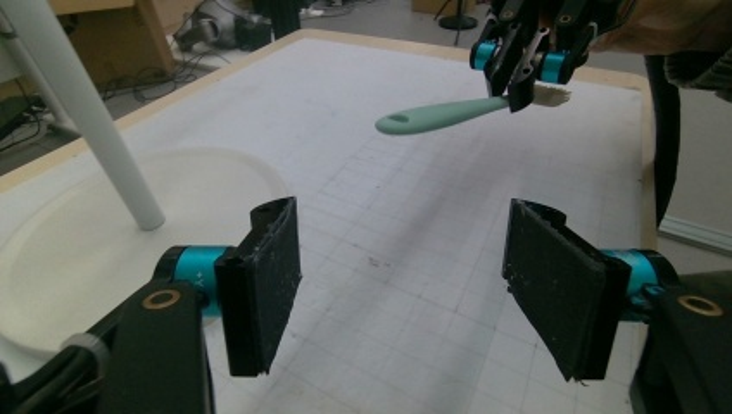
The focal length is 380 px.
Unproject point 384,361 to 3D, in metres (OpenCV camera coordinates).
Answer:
(0.011, 0.087, 0.208)

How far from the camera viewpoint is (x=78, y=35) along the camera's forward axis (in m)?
1.828

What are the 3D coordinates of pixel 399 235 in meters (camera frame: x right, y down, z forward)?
(0.026, 0.023, 0.281)

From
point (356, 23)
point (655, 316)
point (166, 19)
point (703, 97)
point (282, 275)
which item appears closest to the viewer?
point (655, 316)

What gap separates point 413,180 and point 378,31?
255.0cm

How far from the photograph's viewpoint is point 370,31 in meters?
2.594

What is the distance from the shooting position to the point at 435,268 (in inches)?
10.08

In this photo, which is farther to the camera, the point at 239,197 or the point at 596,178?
the point at 596,178

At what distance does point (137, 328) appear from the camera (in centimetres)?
5.9

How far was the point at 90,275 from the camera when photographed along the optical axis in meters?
0.247

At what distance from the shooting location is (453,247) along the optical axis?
26.9 centimetres

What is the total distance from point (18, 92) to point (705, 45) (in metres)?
2.577

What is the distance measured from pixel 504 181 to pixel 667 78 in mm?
143

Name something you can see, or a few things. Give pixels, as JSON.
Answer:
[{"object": "utensil", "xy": [441, 116]}]

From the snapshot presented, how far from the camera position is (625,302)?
70 mm

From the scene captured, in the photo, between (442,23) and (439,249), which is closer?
(439,249)

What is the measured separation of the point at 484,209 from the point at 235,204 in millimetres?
198

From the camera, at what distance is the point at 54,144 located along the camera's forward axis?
63.52 inches
